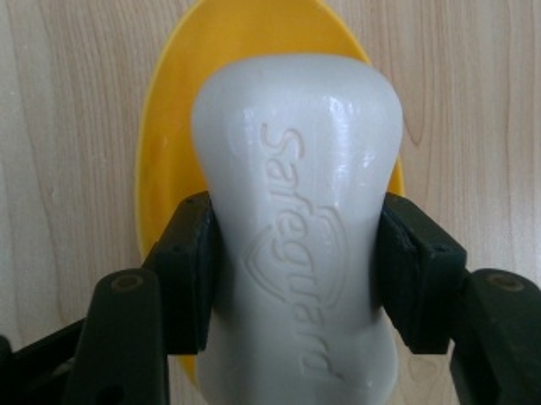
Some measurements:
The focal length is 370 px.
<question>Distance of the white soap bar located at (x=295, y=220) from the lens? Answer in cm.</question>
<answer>7.6</answer>
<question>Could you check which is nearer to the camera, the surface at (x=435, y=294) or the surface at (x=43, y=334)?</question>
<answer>surface at (x=435, y=294)</answer>
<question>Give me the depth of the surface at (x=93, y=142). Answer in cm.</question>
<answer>14.5</answer>
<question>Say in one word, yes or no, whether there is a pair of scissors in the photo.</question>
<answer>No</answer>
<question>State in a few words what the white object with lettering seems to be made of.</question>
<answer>Solid soap</answer>
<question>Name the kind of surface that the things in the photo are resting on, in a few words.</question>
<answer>A light wood-grain surface</answer>
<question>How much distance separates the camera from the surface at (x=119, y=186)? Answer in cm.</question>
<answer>14.6</answer>
